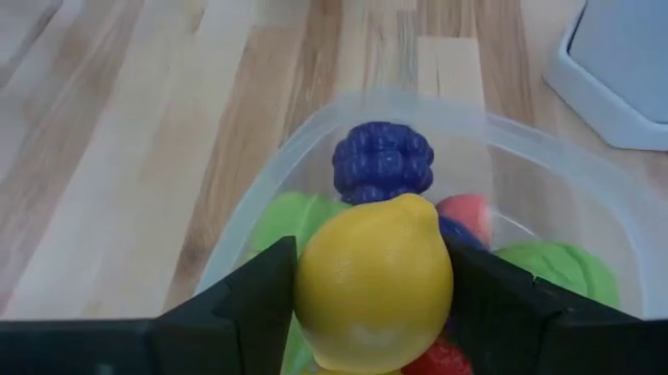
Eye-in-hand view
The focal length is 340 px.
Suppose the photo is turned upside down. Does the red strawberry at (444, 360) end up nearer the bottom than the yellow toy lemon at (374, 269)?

no

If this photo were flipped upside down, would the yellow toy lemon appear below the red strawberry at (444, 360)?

yes

